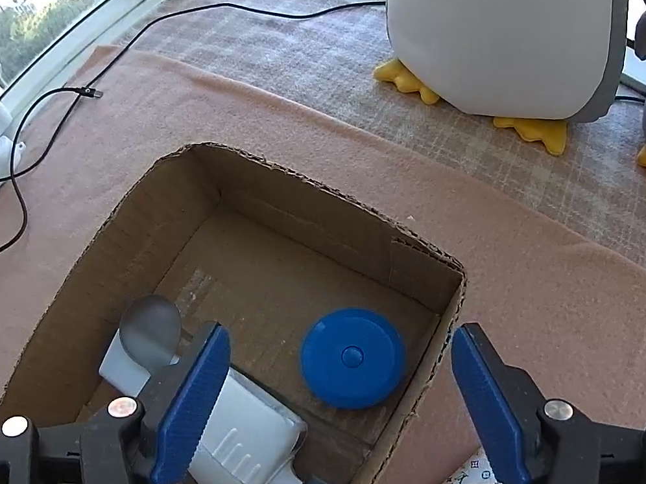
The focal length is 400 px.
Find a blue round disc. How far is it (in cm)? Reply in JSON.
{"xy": [353, 354], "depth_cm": 18.1}
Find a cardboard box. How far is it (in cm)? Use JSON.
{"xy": [256, 249], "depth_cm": 23.1}
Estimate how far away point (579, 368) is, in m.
0.180
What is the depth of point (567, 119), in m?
0.240
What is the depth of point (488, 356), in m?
0.094
